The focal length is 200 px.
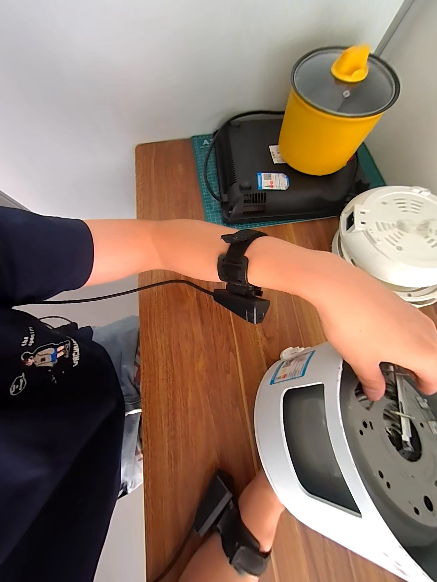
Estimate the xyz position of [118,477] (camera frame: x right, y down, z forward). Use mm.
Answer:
(-143, 268, 291)

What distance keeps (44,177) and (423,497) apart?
100.2cm

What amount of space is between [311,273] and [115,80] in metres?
0.500

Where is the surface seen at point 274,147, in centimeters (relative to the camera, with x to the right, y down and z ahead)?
(12.7, -32.4, 45.8)

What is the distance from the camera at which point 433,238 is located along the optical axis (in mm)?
337

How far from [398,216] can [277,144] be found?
0.948 ft

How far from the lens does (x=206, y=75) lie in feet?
1.233

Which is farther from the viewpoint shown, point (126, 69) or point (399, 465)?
point (126, 69)

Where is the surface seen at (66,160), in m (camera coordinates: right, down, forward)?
(-0.450, -0.387, 0.602)

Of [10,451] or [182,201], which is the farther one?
[182,201]

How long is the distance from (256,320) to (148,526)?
0.351m

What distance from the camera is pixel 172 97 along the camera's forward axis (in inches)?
16.68

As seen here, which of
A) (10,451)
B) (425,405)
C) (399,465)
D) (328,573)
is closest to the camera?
(10,451)

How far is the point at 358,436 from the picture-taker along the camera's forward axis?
7.39 inches

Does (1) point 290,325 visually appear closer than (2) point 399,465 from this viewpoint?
No

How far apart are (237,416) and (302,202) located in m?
0.439

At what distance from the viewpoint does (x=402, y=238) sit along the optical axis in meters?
0.338

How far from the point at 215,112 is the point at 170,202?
245 millimetres

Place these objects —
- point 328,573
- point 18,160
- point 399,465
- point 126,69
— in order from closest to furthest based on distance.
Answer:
point 399,465 < point 328,573 < point 126,69 < point 18,160

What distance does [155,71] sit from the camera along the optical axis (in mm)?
357

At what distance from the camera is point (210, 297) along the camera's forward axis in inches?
15.91

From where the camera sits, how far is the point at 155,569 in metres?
0.284

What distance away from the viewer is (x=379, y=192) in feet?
1.223
